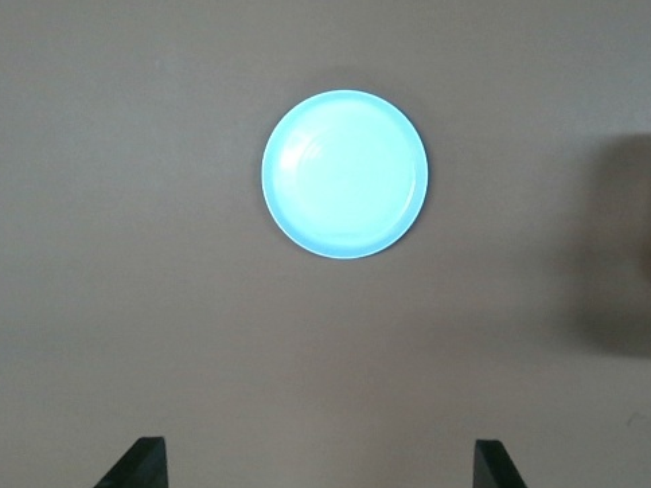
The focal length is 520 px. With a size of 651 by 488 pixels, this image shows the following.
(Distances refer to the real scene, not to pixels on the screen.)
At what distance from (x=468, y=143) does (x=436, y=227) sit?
0.10 meters

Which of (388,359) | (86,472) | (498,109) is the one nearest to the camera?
(498,109)

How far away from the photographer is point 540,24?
566mm

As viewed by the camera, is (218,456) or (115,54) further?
(218,456)

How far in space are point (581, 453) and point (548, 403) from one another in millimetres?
79

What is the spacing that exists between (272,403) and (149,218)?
0.881ft

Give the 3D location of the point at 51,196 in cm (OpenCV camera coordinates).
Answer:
(-32.5, -5.5, 63.9)

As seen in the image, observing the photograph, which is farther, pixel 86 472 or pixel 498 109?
pixel 86 472

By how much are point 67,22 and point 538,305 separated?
24.82 inches

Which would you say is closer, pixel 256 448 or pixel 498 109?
pixel 498 109

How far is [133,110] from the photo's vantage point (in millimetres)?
618

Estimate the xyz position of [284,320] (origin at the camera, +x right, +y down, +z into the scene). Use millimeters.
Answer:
(-49, 93, 628)

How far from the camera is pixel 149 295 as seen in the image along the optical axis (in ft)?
2.10

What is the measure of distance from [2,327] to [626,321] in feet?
2.50

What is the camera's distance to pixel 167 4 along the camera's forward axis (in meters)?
0.60

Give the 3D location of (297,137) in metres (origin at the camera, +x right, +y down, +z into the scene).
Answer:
(-0.030, -0.118, 0.593)

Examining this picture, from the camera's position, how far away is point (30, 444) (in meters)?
0.68

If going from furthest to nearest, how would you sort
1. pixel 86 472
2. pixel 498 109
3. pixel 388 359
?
pixel 86 472, pixel 388 359, pixel 498 109

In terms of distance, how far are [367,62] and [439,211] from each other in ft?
0.60

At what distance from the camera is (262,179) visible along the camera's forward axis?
59.5cm

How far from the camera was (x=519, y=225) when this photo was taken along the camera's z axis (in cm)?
58.9

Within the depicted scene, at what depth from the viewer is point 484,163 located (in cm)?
58.6

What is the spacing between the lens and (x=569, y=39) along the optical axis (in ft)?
1.85
